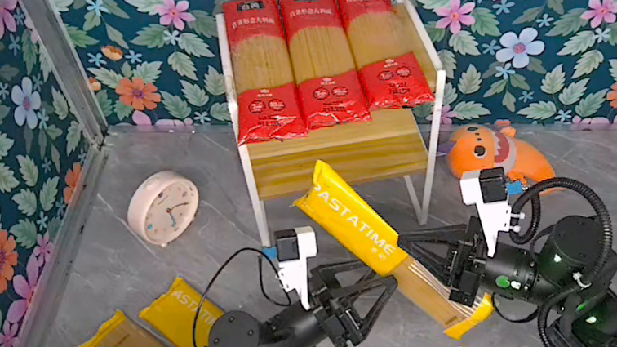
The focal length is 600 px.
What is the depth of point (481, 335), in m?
0.95
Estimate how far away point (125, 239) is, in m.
1.07
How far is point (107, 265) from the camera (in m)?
1.04
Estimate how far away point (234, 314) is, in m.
0.65
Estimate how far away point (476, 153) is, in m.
1.07
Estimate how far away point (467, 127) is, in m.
1.11
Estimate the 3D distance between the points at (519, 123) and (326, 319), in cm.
75.4
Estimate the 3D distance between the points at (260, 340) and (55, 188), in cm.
70.5
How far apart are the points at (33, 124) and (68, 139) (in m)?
0.12
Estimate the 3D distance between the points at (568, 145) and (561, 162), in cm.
6.1
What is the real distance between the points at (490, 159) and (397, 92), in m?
0.35
